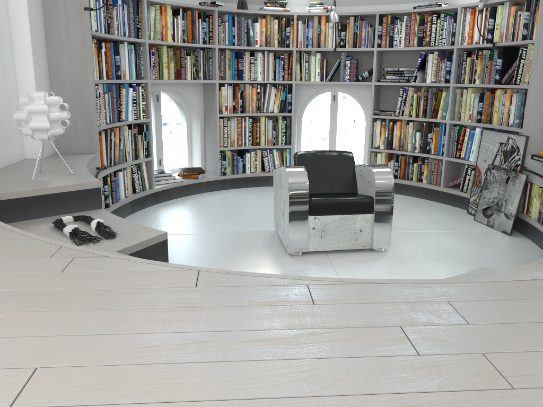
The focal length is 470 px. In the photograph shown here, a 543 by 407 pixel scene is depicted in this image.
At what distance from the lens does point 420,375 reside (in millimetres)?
1022

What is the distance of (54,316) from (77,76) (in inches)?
115

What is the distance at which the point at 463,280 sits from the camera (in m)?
1.51

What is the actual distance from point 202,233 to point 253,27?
8.83 feet

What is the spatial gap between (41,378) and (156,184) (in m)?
4.17

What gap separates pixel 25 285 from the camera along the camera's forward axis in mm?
1435

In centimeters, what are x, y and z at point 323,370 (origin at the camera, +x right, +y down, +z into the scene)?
(12, 40, 104)

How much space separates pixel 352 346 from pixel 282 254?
97.5 inches

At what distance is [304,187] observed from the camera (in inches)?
136

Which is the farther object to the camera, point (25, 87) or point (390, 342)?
point (25, 87)

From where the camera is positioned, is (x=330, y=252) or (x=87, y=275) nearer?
(x=87, y=275)

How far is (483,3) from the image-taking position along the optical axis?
167 inches

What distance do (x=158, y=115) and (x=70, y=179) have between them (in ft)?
22.2

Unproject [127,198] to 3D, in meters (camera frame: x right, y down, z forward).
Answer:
(-1.38, 0.09, 4.51)

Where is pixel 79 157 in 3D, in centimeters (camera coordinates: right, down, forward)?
(-149, -25, 366)

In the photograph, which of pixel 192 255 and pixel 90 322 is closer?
pixel 90 322

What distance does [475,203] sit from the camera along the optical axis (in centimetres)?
466

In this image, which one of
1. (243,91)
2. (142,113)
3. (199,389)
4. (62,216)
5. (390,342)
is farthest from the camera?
(243,91)

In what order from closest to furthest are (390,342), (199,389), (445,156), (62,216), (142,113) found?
(199,389) < (390,342) < (62,216) < (142,113) < (445,156)

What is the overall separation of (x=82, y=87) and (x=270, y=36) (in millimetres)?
2478

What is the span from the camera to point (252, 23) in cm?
564

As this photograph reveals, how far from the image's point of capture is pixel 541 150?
417cm

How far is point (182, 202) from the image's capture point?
506 cm
